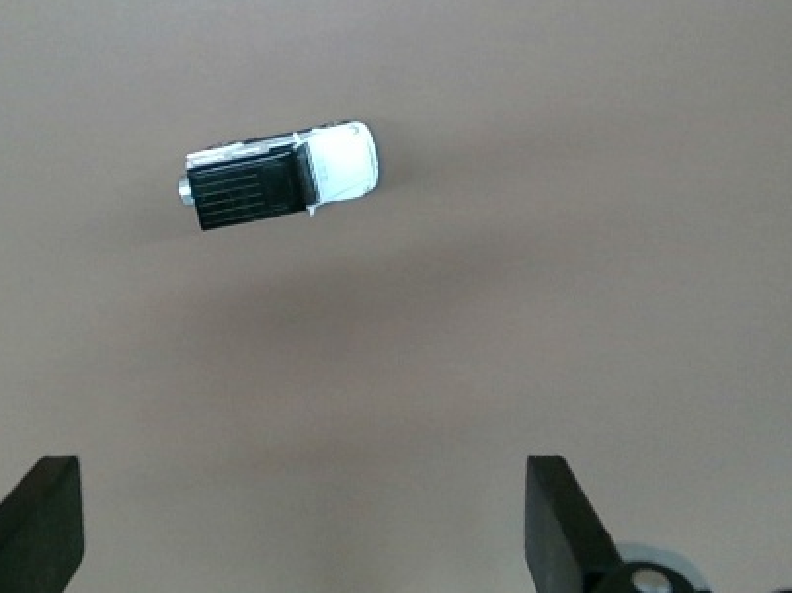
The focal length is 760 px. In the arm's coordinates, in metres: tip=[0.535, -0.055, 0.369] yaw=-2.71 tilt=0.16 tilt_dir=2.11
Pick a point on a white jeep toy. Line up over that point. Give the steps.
White jeep toy: pixel (281, 174)
Going straight down, the gripper lands at: (327, 160)
Offset right in the image ≈ -0.028 m
Offset up in the image ≈ -0.005 m
Image right, in the arm's axes = (cos(yaw), sin(yaw)) = (cos(-2.71), sin(-2.71)) = (-0.908, -0.418)
Image up, in the arm's axes = (-sin(yaw), cos(yaw)) = (0.418, -0.908)
Move = offset right × image right + offset up × image up = -0.028 × (-0.908, -0.418) + (-0.005) × (0.418, -0.908) = (0.023, 0.016) m
Target = tip + move = (0.535, -0.055) + (0.023, 0.016) = (0.558, -0.039) m
Length of the move = √(0.023² + 0.016²) = 0.028 m
Lined up already (within 0.02 m)? 0.028 ≥ 0.02, so no
